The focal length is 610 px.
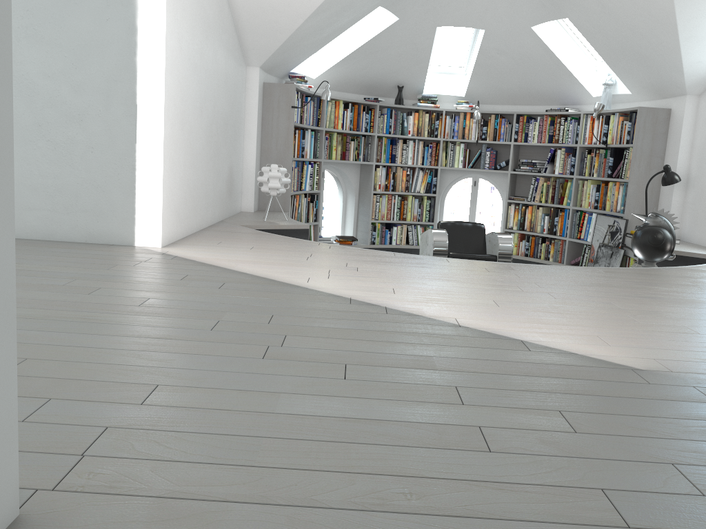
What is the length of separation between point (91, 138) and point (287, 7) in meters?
2.30

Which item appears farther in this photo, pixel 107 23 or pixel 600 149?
pixel 600 149

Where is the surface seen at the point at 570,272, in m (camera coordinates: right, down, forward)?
(1.38, 0.17, 3.88)

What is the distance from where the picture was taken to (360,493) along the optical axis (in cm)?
116

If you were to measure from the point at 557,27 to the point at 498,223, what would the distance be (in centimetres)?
2673

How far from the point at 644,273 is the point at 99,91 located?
143 inches

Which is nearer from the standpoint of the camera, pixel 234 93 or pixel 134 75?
pixel 134 75

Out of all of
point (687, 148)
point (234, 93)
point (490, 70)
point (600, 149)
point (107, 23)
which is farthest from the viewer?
point (490, 70)

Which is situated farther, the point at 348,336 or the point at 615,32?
the point at 615,32

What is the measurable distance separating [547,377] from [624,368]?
0.33 meters

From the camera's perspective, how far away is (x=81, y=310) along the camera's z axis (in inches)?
90.3

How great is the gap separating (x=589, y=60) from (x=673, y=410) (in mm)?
6579

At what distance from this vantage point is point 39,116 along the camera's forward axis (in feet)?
12.1

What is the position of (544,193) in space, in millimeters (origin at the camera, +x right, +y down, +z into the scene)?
(2456, -681, 7846)

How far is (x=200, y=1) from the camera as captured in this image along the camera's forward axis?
4.34m

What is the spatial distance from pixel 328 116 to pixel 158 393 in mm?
6269

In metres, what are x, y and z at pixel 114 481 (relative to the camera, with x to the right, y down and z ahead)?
(-0.45, 0.44, 1.15)

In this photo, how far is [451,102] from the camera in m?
8.51

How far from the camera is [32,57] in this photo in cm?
365

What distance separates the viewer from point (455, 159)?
27.4 ft

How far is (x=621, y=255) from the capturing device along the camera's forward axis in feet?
21.4

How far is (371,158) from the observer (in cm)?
811

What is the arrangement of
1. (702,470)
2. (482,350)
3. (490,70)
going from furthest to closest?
(490,70), (482,350), (702,470)
